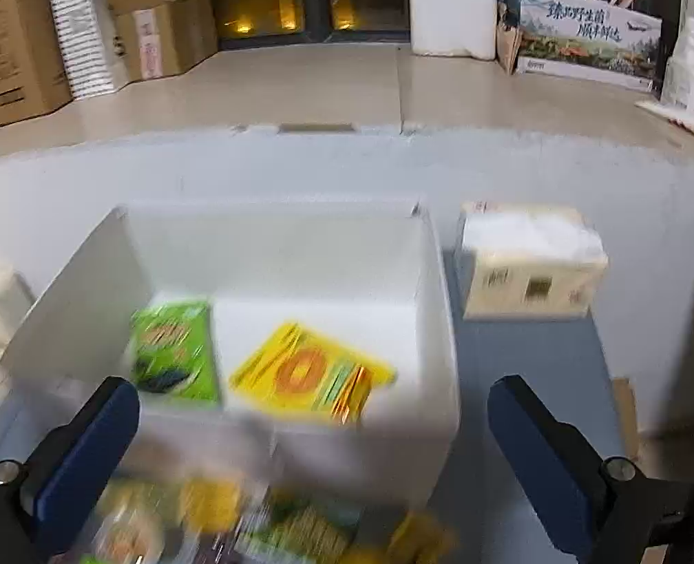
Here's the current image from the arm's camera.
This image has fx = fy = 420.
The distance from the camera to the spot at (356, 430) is 0.188 m.
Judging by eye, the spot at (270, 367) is 0.347 m from the camera.
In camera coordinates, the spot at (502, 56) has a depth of 0.637 m.
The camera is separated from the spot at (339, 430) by 0.189 m.
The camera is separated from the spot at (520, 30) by 0.564 m.
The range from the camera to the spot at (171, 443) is 0.218 m.
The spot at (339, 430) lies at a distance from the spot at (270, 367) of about 0.170 m.
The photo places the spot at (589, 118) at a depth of 0.469 m.
